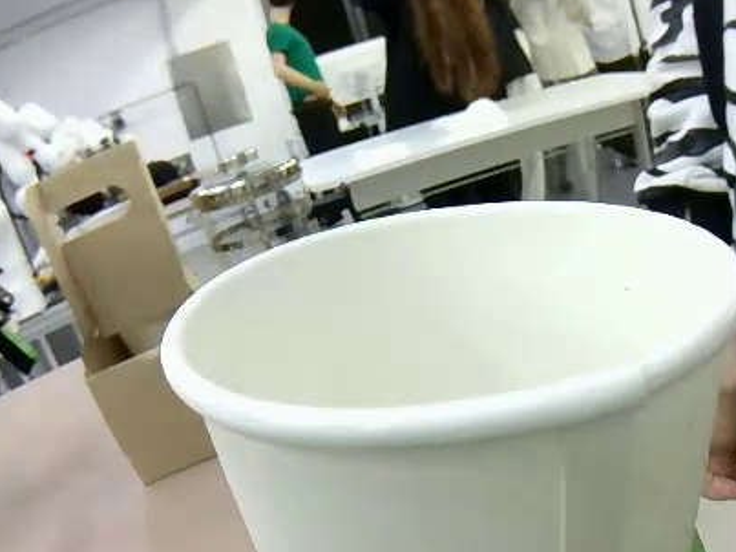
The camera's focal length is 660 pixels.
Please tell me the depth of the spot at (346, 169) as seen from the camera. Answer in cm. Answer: roughly 164.1cm
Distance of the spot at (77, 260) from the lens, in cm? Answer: roughly 48.7cm
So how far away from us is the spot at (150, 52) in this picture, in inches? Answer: roughly 232.9in
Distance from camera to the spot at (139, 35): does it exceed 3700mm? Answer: yes
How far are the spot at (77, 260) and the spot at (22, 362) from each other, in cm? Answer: roughly 9.1cm
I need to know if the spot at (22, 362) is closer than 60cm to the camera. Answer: yes
